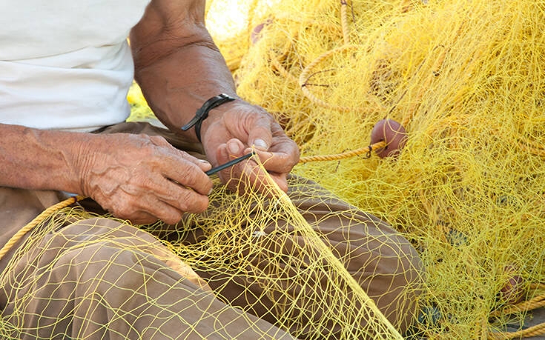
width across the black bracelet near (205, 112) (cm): 1.1
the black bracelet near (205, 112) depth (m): 0.777
